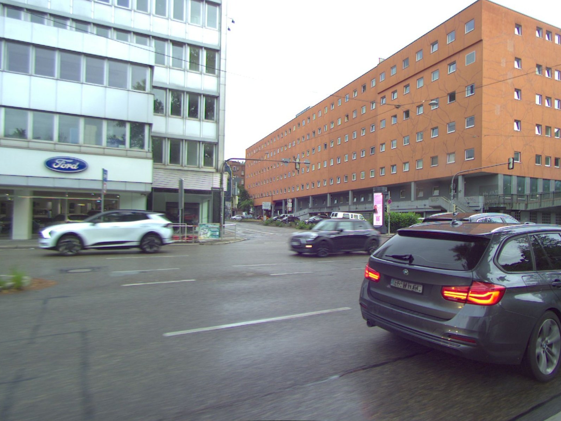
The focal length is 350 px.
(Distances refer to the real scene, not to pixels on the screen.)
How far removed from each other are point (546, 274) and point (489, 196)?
47.3 meters

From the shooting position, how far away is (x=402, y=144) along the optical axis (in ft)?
178

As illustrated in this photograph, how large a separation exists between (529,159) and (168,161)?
152 ft

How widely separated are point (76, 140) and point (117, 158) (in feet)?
7.82

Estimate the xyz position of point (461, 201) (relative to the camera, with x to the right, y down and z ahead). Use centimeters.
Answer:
(2294, -108, 4354)

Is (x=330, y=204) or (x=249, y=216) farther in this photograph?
(x=249, y=216)

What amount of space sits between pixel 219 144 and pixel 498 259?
25172mm

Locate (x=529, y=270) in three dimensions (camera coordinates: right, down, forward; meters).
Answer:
(2.45, 0.57, 3.36)

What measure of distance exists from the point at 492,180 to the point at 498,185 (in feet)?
2.94

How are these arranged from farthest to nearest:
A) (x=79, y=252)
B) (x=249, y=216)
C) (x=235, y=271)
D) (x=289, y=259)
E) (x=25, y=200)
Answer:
1. (x=249, y=216)
2. (x=25, y=200)
3. (x=79, y=252)
4. (x=289, y=259)
5. (x=235, y=271)

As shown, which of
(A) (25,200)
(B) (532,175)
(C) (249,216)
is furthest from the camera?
(C) (249,216)

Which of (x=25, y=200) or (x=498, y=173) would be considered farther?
(x=498, y=173)

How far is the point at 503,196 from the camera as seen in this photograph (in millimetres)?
43878

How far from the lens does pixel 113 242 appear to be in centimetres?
1280

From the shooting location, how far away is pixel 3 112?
20230 mm

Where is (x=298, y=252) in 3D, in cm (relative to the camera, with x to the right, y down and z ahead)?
(69, 157, 1337)

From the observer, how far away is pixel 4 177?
18.8m

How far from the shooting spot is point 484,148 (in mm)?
42571

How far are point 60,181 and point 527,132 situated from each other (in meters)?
53.1

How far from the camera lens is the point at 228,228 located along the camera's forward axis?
35.9 m

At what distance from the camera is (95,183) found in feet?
67.0

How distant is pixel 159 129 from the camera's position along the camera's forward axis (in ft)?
83.7
